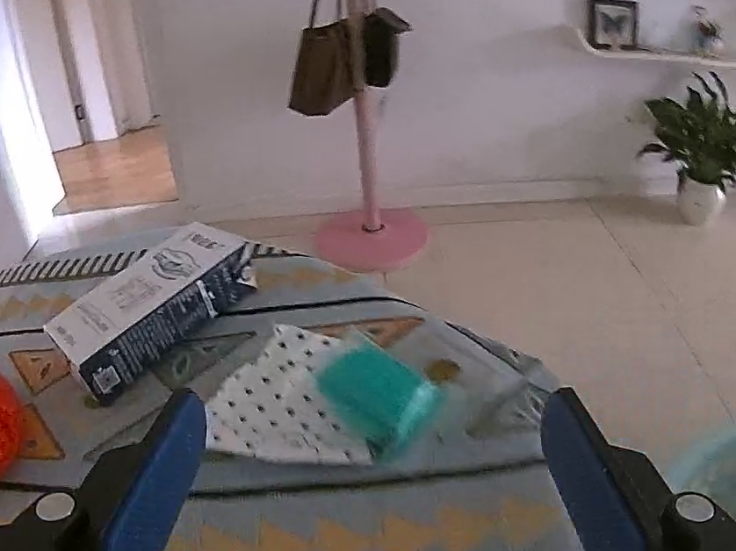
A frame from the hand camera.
Query: Give the position of the teal wrapper in the camera frame (x right, y down, z forward), in m.
Result: (-0.001, 0.059, 0.235)
Query: Tell me the x, y and z of the dotted white packet as seen from the camera, in m, with x right, y down, z forward.
Result: (-0.045, 0.066, 0.251)
